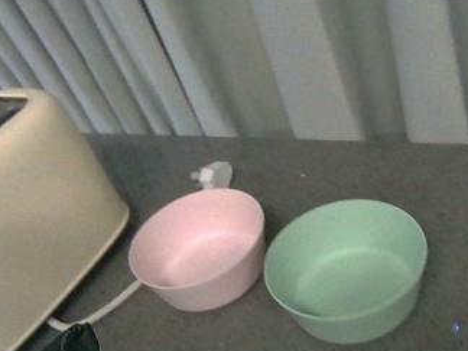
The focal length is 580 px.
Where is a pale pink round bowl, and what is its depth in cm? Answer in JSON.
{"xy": [197, 253], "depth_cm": 52.8}
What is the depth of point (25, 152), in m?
0.480
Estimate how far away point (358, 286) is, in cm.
44.6
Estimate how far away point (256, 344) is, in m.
0.437
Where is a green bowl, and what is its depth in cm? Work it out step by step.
Location: (344, 265)
Opposite edges: (265, 271), (422, 271)
Size in pixels = 422 - 265 = 157 px
Actual size ~ 11.5 cm
Depth = focal length * actual size / size in pixels = 580 * 11.5 / 157 = 42.5 cm
